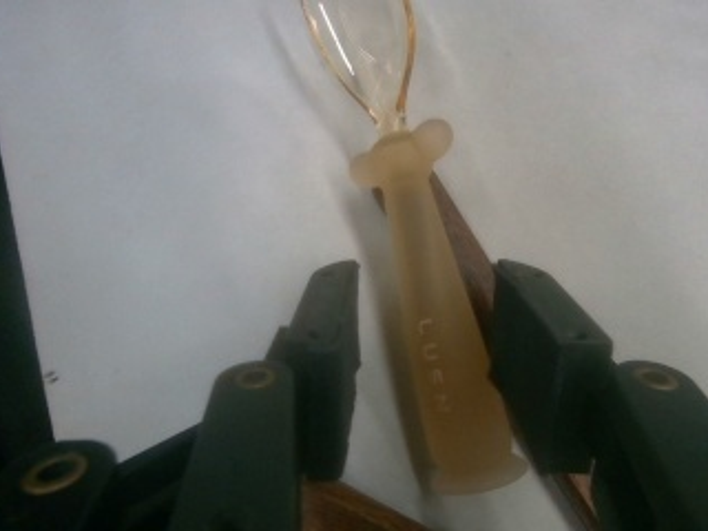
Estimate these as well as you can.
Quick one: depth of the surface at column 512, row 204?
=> approx. 130 millimeters
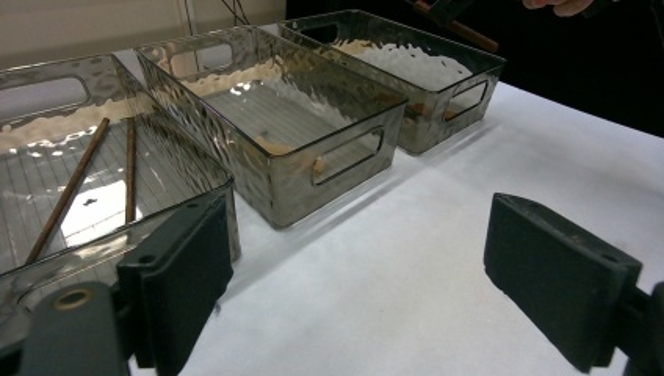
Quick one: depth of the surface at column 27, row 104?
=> approx. 330 millimeters
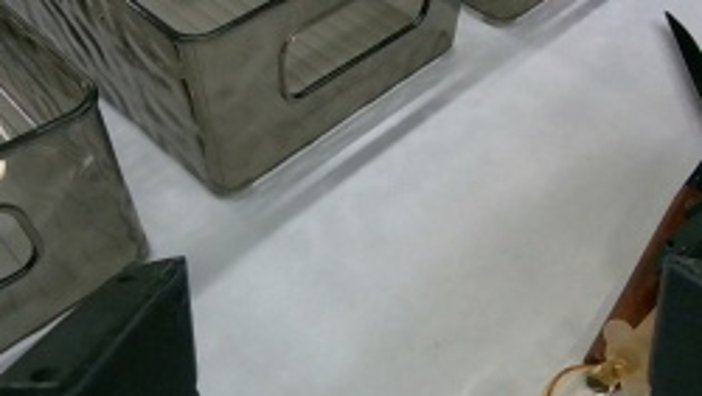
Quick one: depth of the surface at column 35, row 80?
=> approx. 218 millimeters
